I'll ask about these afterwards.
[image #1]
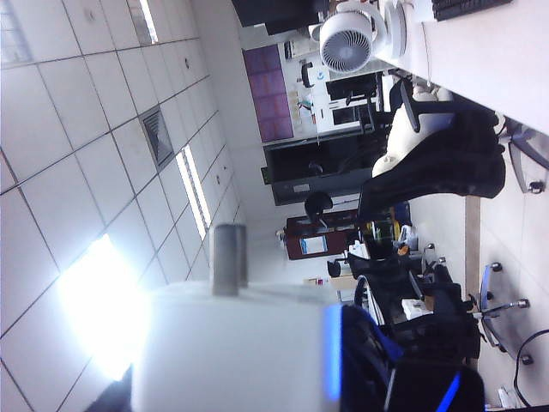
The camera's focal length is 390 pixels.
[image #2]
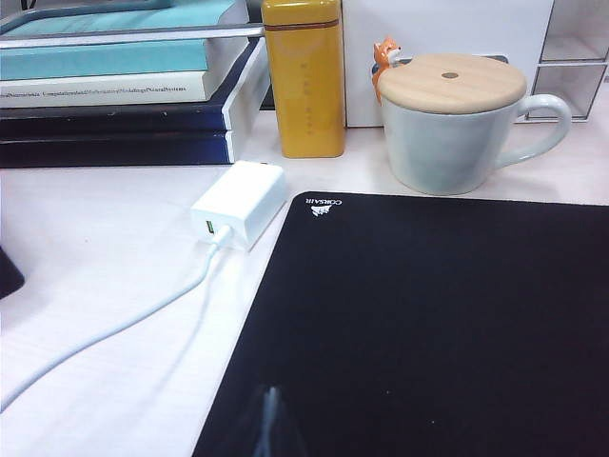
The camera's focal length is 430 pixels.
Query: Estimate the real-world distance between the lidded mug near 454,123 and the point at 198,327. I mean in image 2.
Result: 0.21 metres
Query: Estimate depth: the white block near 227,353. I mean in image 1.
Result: 0.09 metres
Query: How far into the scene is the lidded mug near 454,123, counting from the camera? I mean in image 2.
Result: 0.29 metres
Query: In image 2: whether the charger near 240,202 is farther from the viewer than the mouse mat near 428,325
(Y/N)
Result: Y
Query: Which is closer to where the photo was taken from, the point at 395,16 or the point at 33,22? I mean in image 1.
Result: the point at 395,16
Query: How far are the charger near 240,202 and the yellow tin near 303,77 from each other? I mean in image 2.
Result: 0.13 metres
